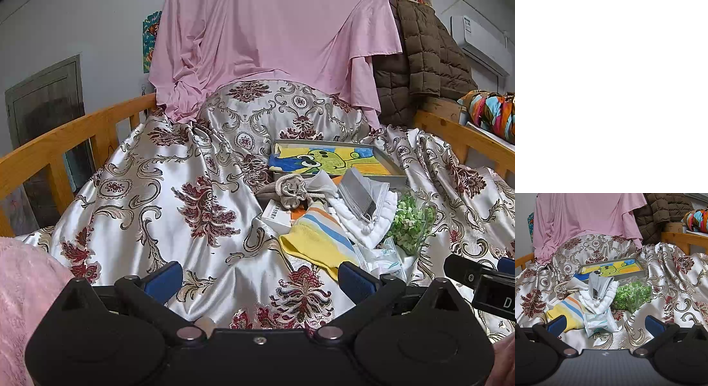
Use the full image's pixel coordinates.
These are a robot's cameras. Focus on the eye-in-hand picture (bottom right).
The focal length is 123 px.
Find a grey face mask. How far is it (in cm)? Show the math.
Pixel: (599, 282)
Endpoints: (595, 300), (601, 276)
Size in pixels = √((601 - 595)² + (300 - 276)²) = 25 px
True size ≈ 7.9 cm
Distance from the camera = focal length · true size / size in pixels = 123 · 7.9 / 25 = 38.9 cm
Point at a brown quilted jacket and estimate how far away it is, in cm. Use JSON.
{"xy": [659, 205], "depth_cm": 67.4}
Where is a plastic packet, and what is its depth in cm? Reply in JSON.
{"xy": [598, 322], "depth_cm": 28.8}
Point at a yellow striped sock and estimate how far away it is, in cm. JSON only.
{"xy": [569, 312], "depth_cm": 31.8}
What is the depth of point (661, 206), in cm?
66.6
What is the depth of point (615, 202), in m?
1.068
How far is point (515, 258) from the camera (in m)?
1.275
